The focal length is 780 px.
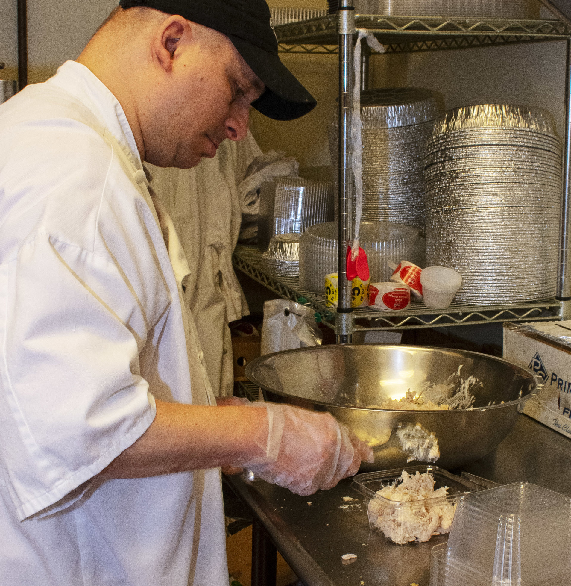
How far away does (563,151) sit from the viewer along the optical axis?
171 cm

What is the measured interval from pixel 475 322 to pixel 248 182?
3.61 feet

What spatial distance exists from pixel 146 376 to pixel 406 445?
0.44 meters

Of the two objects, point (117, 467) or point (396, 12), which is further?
point (396, 12)

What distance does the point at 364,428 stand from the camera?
47.6 inches

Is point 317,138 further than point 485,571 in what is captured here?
Yes

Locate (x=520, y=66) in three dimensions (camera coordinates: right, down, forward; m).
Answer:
(0.61, -0.58, 1.97)

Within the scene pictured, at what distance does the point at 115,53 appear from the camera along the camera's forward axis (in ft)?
3.35

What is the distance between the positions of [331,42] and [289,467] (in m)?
1.58

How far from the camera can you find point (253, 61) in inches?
39.7

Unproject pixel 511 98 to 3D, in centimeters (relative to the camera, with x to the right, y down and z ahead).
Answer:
(60, -52, 202)

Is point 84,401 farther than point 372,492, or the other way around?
point 372,492

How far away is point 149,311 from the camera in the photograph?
36.4 inches

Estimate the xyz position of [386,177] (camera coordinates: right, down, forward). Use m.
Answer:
(0.26, -0.29, 1.94)

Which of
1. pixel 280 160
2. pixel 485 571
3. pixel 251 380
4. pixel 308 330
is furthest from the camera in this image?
pixel 280 160

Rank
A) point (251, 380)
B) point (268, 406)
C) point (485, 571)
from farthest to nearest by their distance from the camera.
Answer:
point (251, 380) → point (268, 406) → point (485, 571)

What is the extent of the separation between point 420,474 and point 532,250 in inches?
27.1

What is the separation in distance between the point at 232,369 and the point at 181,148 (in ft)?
4.76

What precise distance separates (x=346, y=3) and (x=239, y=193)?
1105 millimetres

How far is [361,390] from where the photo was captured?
1522mm

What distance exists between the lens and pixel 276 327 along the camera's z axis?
2044mm

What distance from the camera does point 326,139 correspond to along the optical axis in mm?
3019

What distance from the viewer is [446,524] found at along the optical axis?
3.74 ft
